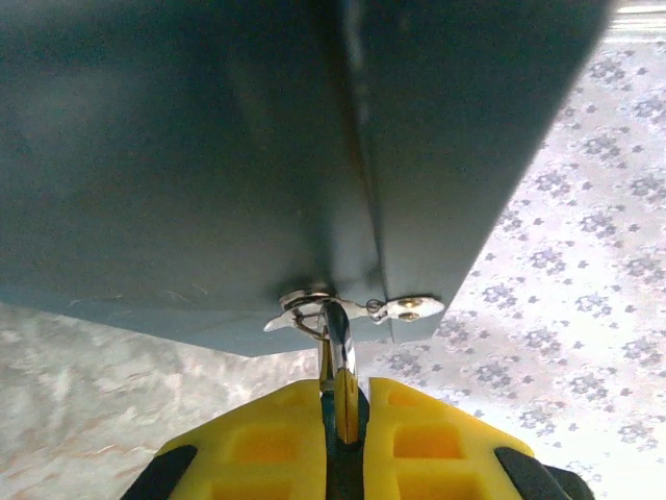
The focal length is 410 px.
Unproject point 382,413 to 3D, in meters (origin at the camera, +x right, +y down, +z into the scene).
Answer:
(0.008, 0.030, 0.074)

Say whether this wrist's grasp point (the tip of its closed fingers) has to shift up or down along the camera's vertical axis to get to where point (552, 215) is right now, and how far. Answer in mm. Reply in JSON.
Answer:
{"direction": "up", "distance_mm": 88}

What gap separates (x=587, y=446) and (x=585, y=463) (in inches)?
0.91

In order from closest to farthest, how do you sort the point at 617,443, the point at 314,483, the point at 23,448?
the point at 314,483, the point at 23,448, the point at 617,443

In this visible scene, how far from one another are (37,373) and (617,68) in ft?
2.523

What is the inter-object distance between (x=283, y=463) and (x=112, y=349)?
0.099 meters

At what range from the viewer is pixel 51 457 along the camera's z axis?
0.372 feet

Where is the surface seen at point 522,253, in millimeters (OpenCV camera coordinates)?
(276, 4, 608)

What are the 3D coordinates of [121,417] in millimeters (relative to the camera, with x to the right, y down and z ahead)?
(-75, 58, 140)

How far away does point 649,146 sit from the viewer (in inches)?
23.19

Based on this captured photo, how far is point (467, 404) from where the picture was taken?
603 mm

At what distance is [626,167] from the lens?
59.2 cm

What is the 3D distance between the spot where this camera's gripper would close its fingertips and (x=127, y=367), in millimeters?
90

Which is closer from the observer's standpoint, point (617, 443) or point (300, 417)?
point (300, 417)

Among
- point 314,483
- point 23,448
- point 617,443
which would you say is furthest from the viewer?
point 617,443

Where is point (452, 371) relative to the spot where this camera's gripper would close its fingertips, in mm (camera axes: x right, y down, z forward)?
(170, 146, 518)

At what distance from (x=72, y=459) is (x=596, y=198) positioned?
0.677 meters

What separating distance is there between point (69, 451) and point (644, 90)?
0.774m

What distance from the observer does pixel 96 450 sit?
5.12 inches

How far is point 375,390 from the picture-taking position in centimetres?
8.3

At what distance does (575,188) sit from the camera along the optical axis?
603mm

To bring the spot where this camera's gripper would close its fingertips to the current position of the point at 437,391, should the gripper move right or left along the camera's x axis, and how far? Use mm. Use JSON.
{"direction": "right", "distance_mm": 148}

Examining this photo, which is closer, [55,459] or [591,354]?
[55,459]

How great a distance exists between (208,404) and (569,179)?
0.603m

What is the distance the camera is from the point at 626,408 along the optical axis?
0.567 metres

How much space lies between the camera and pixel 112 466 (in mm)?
138
